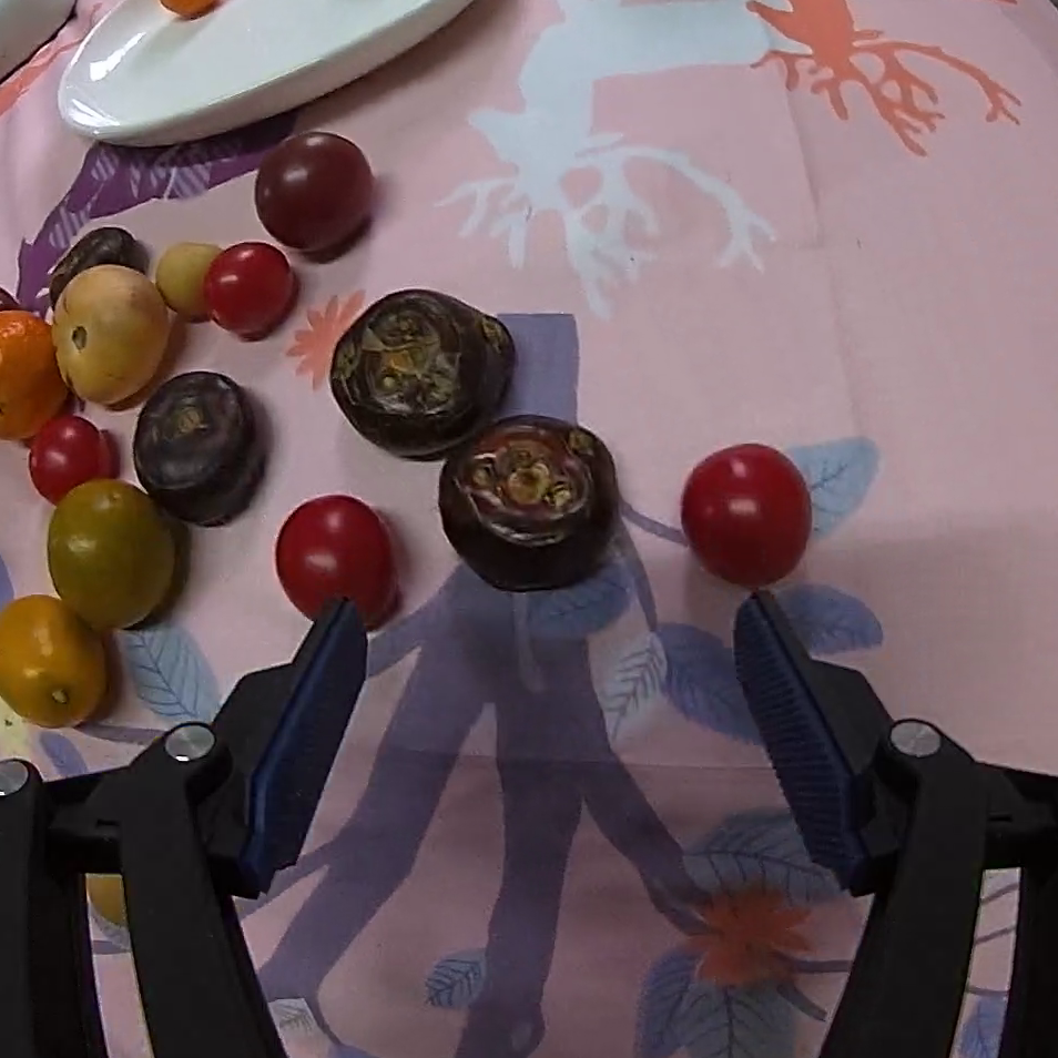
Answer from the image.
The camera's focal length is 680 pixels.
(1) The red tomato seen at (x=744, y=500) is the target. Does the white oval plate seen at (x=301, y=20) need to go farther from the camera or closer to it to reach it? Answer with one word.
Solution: Closer
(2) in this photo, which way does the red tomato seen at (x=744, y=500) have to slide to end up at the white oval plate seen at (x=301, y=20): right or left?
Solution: Left
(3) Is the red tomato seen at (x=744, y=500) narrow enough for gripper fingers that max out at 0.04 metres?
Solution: Yes
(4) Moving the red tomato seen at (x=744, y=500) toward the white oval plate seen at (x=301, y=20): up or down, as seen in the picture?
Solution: Up
